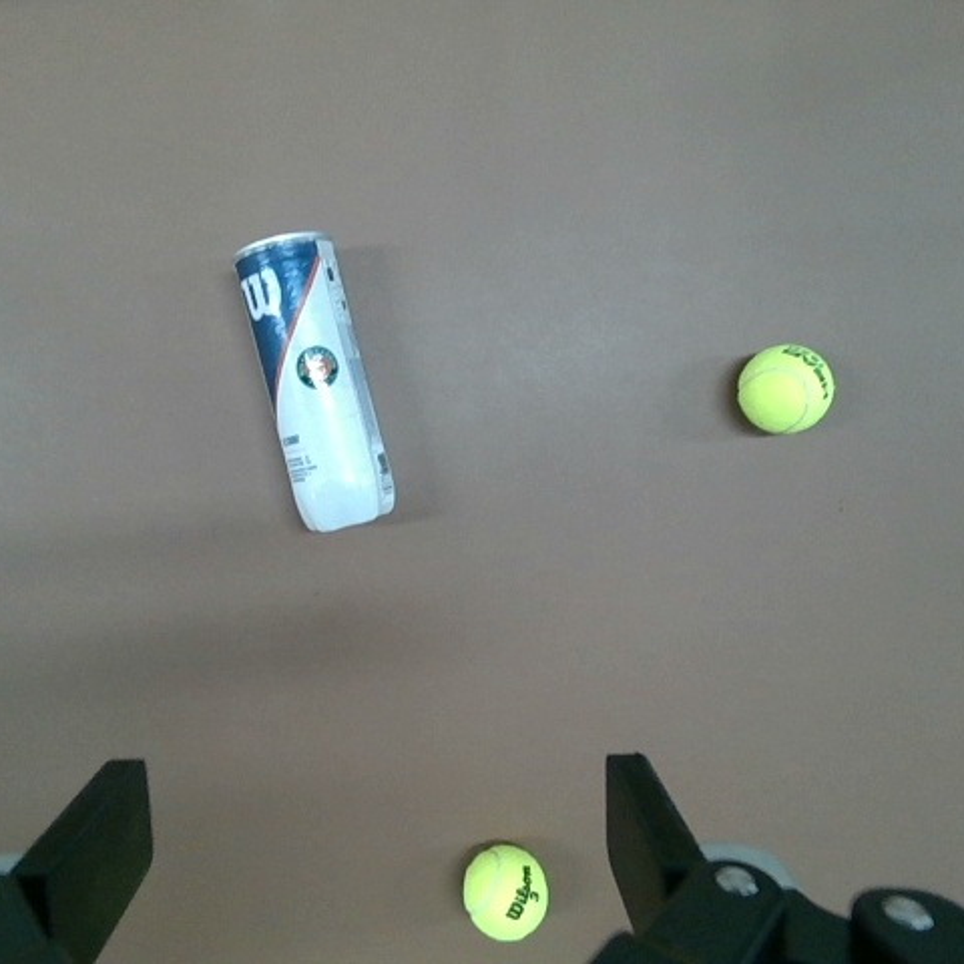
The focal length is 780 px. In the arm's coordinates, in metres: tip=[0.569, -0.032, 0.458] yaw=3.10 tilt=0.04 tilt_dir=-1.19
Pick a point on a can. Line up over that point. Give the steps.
Can: at (290, 272)
Spot straight below the gripper: (420, 512)
Offset right in the image ≈ -0.087 m
Offset up in the image ≈ 0.178 m
Image right, in the arm's axes = (cos(yaw), sin(yaw)) = (cos(3.10), sin(3.10)) = (-0.999, 0.042)
Image up, in the arm's axes = (-sin(yaw), cos(yaw)) = (-0.042, -0.999)
Move = offset right · image right + offset up · image up = -0.087 · (-0.999, 0.042) + 0.178 · (-0.042, -0.999) = (0.079, -0.181) m
Goal = tip + move = (0.569, -0.032) + (0.079, -0.181) = (0.648, -0.213) m
Distance to move = √(0.079² + (-0.181)²) = 0.197 m
Lined up to begin with (within 0.02 m)? 0.197 ≥ 0.02, so no
